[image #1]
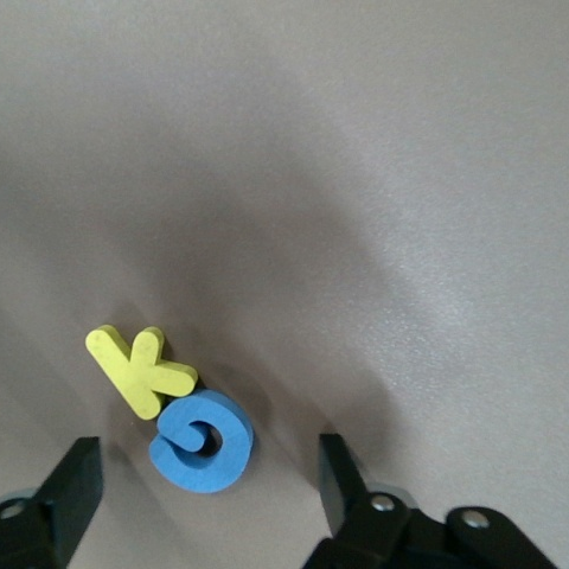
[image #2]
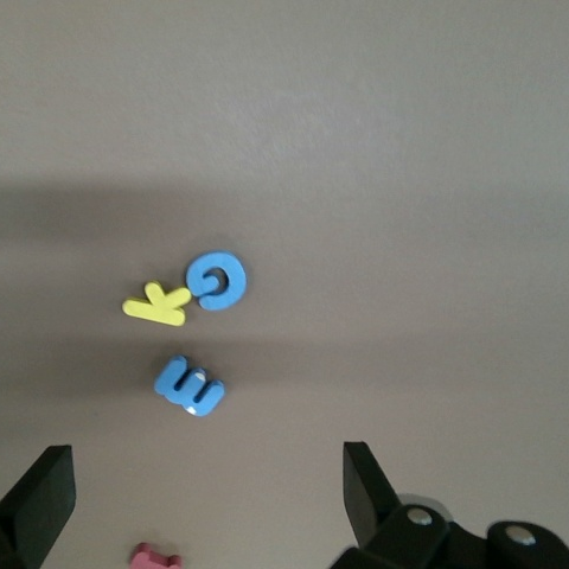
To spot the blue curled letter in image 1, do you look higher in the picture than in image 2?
no
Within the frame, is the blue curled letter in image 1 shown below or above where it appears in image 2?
below
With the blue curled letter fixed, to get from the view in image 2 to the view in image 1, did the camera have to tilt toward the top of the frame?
yes
